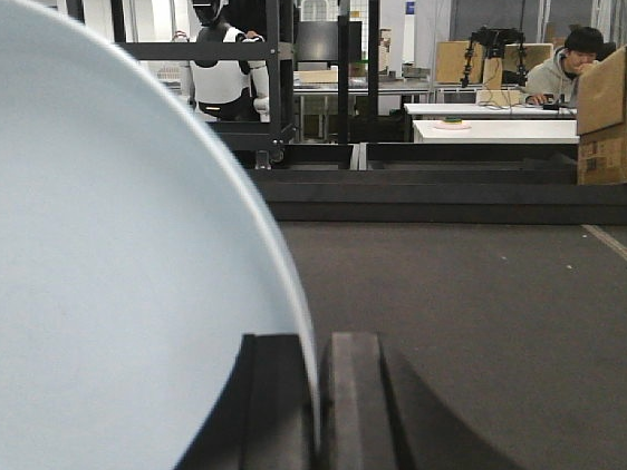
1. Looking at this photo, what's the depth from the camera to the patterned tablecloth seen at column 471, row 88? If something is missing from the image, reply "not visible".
not visible
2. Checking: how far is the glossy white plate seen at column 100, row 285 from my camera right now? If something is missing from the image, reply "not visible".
The distance from the camera to the glossy white plate seen at column 100, row 285 is 13.9 cm.
